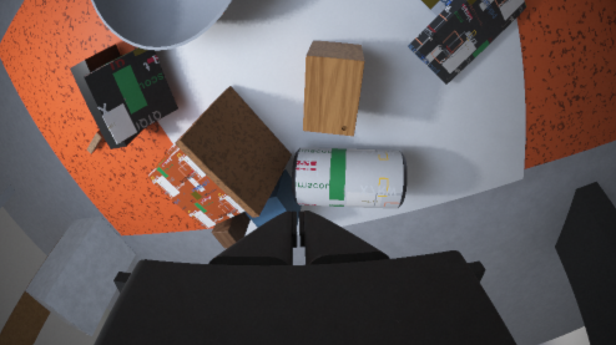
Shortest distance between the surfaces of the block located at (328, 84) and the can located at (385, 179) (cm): 3.7
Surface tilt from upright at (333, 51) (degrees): 0
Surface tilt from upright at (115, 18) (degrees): 16
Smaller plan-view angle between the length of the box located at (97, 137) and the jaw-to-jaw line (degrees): 38
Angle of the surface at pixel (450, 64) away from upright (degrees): 61
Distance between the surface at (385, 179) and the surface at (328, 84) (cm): 11.7
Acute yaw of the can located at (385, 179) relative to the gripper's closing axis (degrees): 3
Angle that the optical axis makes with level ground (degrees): 50
